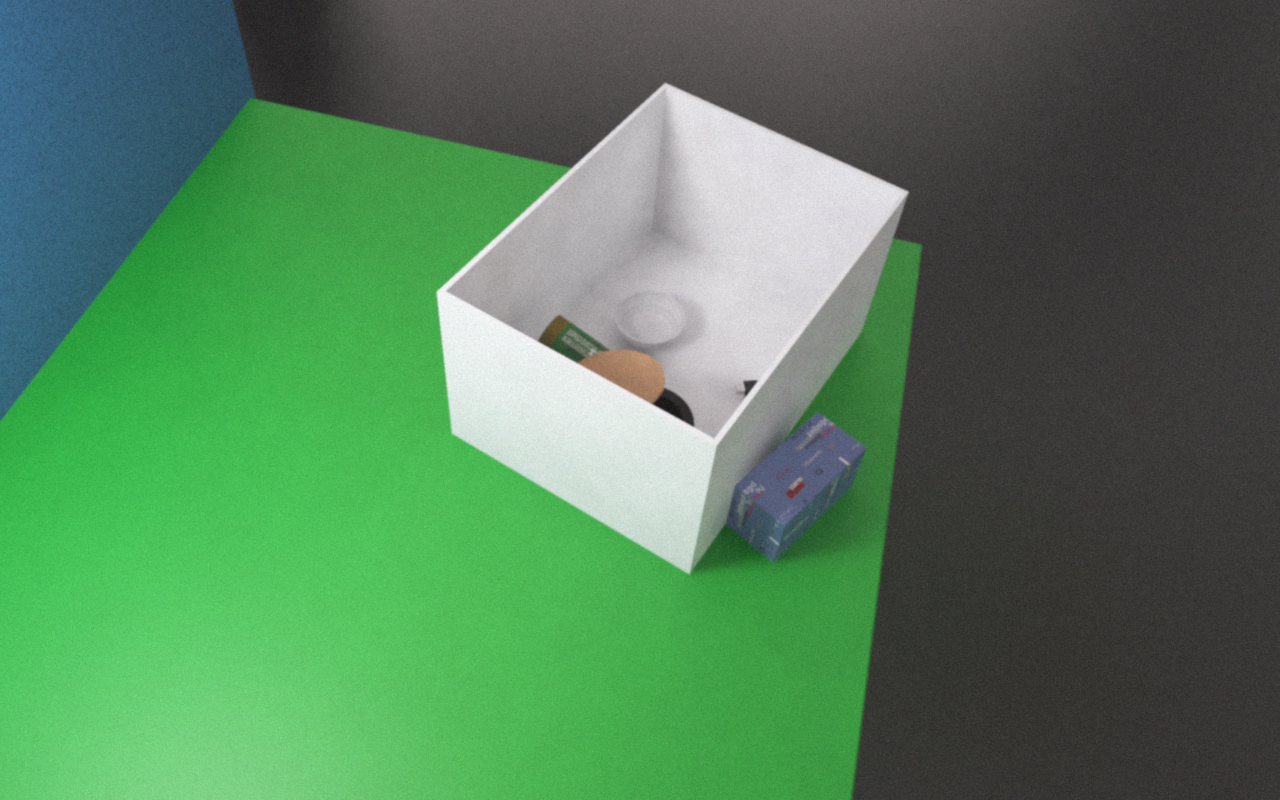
From this vantage point, how far off is the box located at column 794, row 486? A rough figure will do. Write numbers in words.
One hundred ten centimetres
How far off is the surface at column 821, row 166 from whoever took this picture? A rough figure will do. Write numbers in words.
One hundred twenty centimetres
Which has the larger depth value, the surface at column 441, row 297 or the surface at column 688, row 186?
The surface at column 688, row 186
quick q: the surface at column 288, row 434 under 90 centimetres from the cam? (yes/no)
No
How far from the camera would you say the surface at column 537, row 219 is? A rough figure will do. Write numbers in words.
One hundred twelve centimetres
How far back from the lens is the surface at column 810, row 144? A rough figure will do. Write numbers in words.
Two hundred fifty-nine centimetres
The surface at column 534, row 293 is how far from the camera? A rough figure will do. Write numbers in words.
One hundred twenty centimetres
What's the distance between the surface at column 441, row 297 and the box located at column 794, row 486? A rough figure will do. Write numbers in words.
Thirty-nine centimetres
